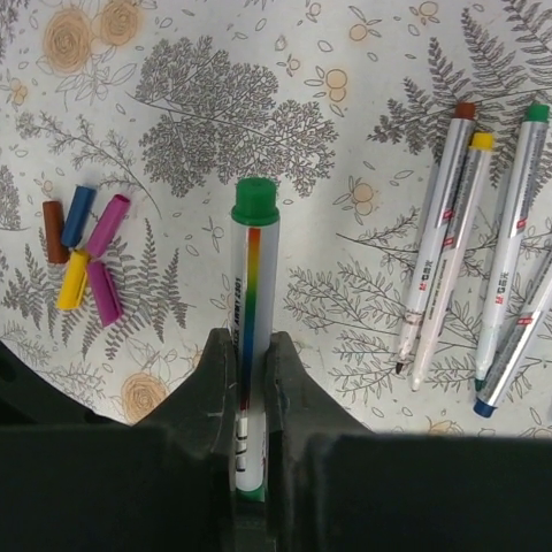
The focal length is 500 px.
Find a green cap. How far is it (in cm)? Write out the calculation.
Pixel: (254, 212)
Opposite edges: (255, 177), (255, 225)
Span in pixels = 225 - 177 = 48 px
Actual span ≈ 1.1 cm
Distance = focal length · actual span / span in pixels = 500 · 1.1 / 48 = 11.5 cm
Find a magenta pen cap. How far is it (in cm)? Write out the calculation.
Pixel: (119, 204)
Opposite edges: (92, 256), (123, 195)
Span in pixels = √((123 - 92)² + (256 - 195)²) = 68 px
Actual span ≈ 4.4 cm
Distance = focal length · actual span / span in pixels = 500 · 4.4 / 68 = 32.4 cm
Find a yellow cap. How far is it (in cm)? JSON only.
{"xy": [75, 276], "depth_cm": 32.5}
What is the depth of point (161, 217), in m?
0.305
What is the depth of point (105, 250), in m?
0.318
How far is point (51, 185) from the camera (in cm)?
33.3
